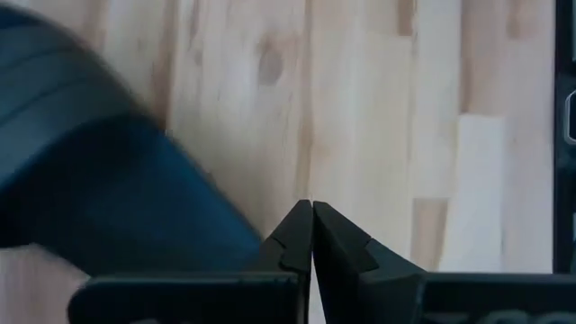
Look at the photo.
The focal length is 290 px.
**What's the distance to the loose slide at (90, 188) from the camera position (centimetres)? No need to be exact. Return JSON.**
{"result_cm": 18}

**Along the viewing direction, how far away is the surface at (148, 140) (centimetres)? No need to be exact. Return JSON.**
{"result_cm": 19}

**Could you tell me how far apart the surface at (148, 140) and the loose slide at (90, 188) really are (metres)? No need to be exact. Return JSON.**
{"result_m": 0.05}

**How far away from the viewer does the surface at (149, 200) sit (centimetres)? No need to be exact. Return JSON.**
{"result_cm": 19}

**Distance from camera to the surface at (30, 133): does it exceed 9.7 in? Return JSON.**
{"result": false}

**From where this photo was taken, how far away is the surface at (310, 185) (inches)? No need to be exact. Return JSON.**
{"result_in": 9}

